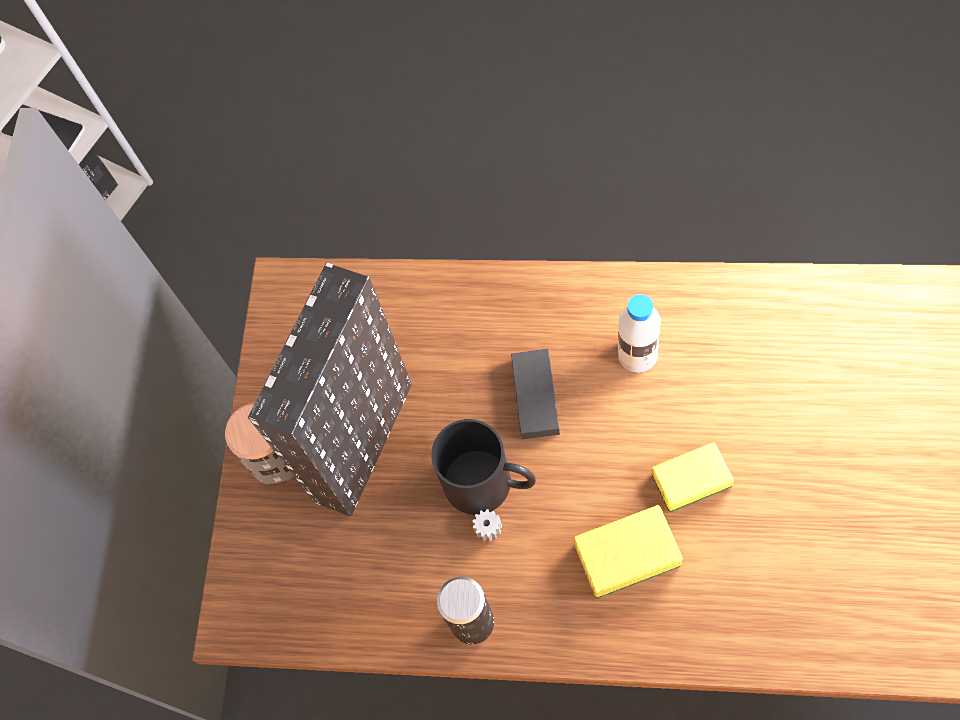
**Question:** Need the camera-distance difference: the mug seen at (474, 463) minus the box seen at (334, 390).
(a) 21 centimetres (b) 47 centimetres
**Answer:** (a) 21 centimetres

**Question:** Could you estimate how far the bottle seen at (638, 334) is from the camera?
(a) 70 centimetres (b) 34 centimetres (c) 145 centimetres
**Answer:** (c) 145 centimetres

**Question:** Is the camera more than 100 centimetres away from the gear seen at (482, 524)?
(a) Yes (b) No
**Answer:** (a) Yes

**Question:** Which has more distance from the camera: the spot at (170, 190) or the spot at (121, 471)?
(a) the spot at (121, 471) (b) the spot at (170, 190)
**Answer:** (b) the spot at (170, 190)

